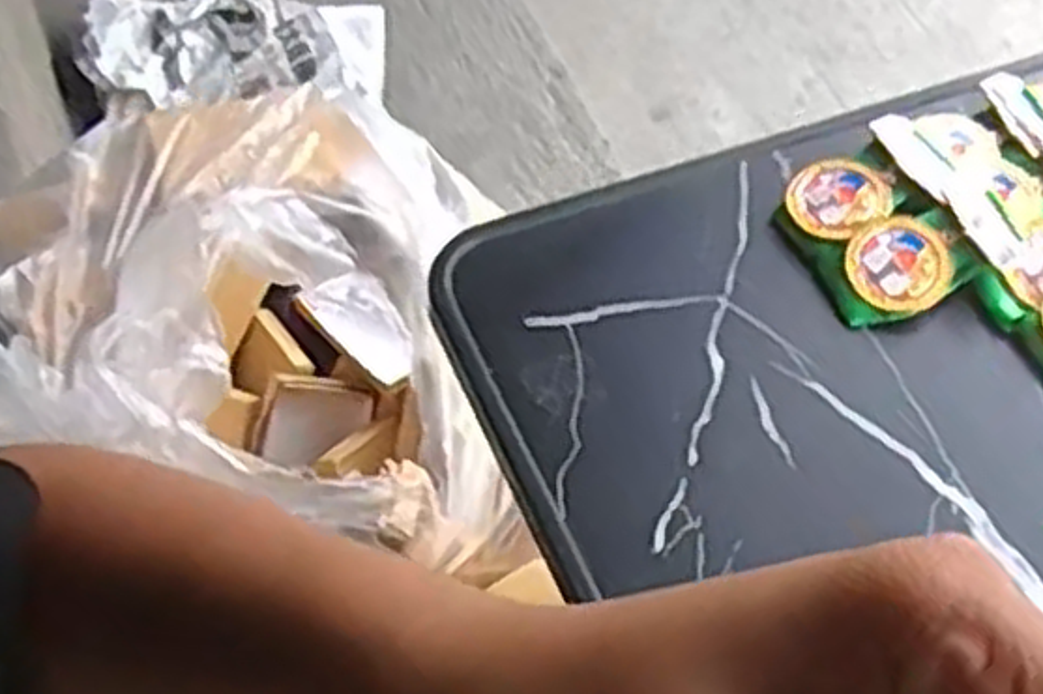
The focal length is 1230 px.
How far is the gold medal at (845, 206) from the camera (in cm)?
46.2
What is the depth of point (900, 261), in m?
0.45
